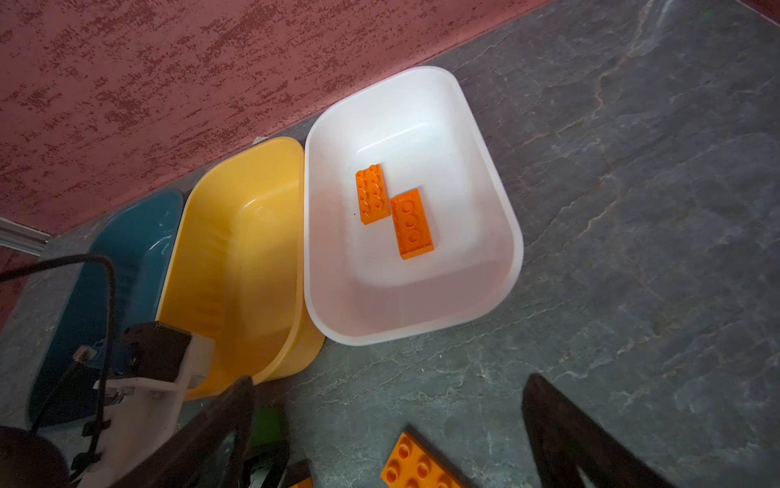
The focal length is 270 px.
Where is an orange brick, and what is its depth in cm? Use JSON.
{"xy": [412, 234], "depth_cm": 26.0}
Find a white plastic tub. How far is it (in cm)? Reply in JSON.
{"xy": [404, 126], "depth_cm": 32.7}
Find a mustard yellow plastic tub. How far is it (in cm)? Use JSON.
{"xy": [231, 297], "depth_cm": 32.5}
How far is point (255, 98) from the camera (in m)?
0.425
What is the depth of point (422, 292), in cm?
24.6
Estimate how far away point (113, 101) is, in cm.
39.5
